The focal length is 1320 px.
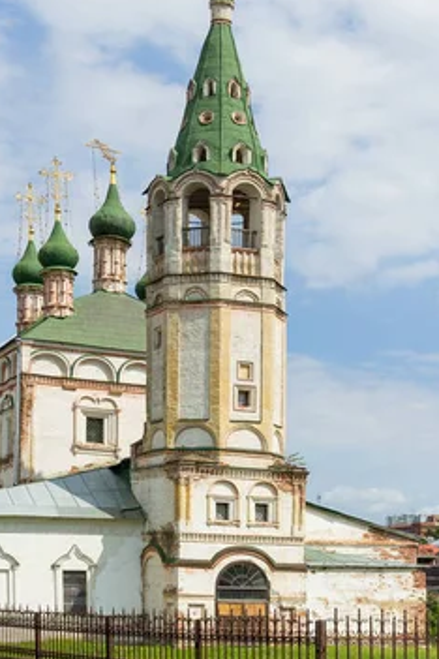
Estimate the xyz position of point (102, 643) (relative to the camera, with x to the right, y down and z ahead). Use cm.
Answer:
(-151, 402, 1723)

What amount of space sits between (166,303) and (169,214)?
2419 millimetres

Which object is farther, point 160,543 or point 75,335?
point 75,335

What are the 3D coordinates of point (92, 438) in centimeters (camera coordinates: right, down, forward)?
(-426, 365, 4459)

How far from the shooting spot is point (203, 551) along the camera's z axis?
33.4m

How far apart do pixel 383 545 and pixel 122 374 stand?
1187 centimetres

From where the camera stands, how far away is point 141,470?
116 feet

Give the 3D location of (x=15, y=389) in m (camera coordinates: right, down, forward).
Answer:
(-6.79, 2.00, 44.03)

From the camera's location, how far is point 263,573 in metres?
33.9

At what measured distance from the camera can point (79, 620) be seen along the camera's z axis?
17.6 meters

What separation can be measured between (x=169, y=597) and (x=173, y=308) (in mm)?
7320

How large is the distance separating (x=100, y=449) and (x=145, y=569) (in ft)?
33.7

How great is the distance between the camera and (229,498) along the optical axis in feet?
111

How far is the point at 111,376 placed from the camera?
1774 inches

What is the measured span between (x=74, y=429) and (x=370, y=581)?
12466mm

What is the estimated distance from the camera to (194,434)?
3427cm

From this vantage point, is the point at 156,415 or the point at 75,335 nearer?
the point at 156,415

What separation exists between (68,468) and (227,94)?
1436 centimetres

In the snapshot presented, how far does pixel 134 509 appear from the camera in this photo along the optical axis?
35.3 m

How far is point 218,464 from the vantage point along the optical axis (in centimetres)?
3371

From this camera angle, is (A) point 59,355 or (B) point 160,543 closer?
(B) point 160,543
